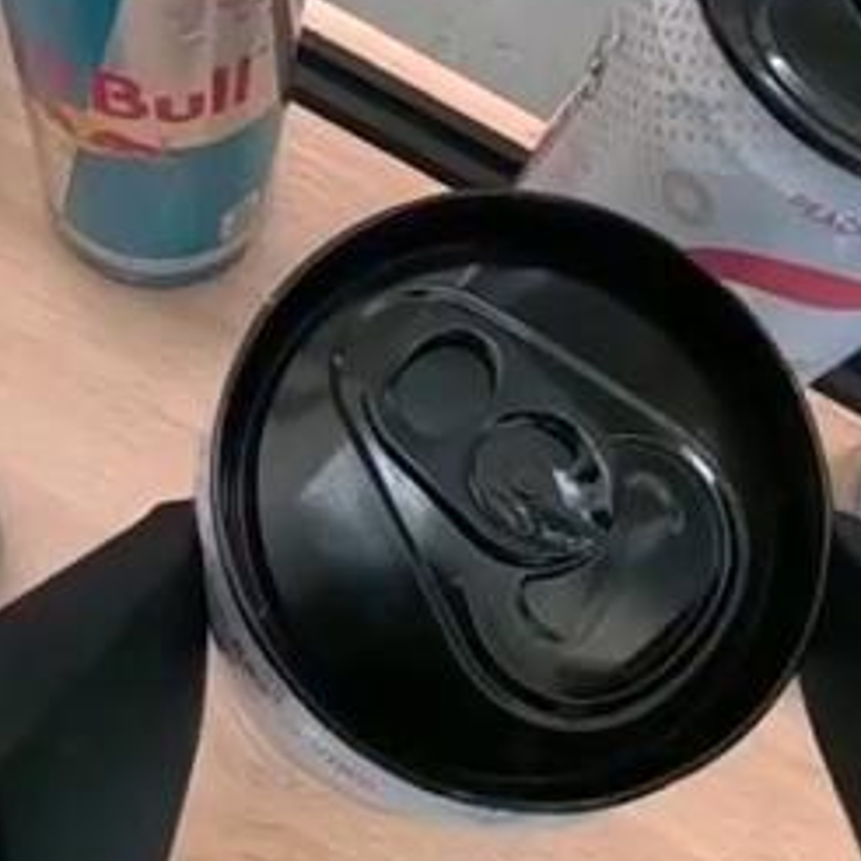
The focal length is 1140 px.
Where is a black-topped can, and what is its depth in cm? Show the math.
Position in the image: (512, 481)
Opposite edges: (201, 507), (827, 507)
Apparent size = 827 - 201 = 626 px
Real size ≈ 5.4 cm
Depth = focal length · real size / apparent size = 1140 · 5.4 / 626 = 9.8 cm
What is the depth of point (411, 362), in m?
0.10
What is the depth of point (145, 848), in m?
0.09
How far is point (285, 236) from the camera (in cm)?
27.5
